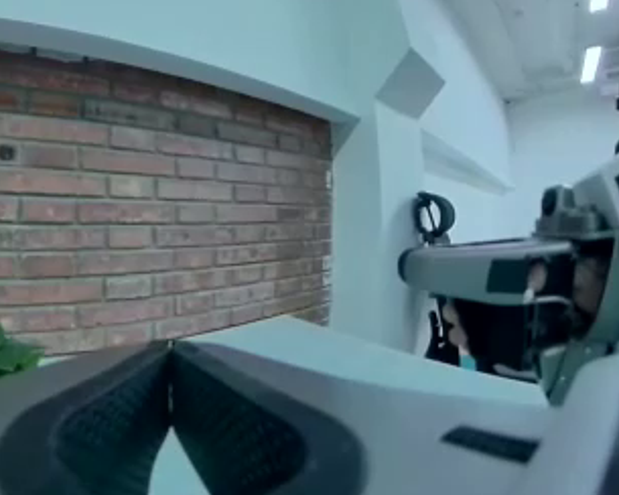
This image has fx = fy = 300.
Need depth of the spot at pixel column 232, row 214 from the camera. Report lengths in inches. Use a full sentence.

The estimated depth of the spot at pixel column 232, row 214 from the camera is 32.3 inches.

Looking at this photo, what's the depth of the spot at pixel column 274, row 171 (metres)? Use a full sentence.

The spot at pixel column 274, row 171 is at a depth of 0.940 metres.

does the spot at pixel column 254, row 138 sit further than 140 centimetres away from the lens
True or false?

false

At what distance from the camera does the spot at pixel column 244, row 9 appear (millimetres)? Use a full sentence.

The distance between the lens and the spot at pixel column 244, row 9 is 648 millimetres.

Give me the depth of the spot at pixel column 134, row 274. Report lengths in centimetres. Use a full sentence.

The spot at pixel column 134, row 274 is at a depth of 61.2 centimetres.

